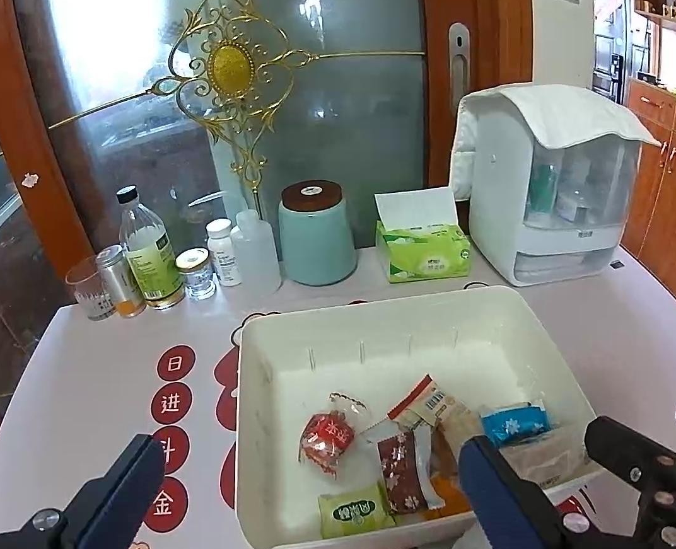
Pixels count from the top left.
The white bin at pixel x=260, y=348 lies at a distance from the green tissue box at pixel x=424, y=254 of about 27.4 cm.
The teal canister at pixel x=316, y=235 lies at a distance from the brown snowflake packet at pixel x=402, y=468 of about 33.2 cm.
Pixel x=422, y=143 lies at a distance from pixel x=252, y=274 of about 35.5 cm.
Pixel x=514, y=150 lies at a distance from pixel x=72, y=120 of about 63.1 cm.
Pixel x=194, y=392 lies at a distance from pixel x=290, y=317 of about 15.7 cm.
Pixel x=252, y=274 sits 56.3 cm from the camera.
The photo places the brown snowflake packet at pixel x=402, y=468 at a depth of 30.5 cm.
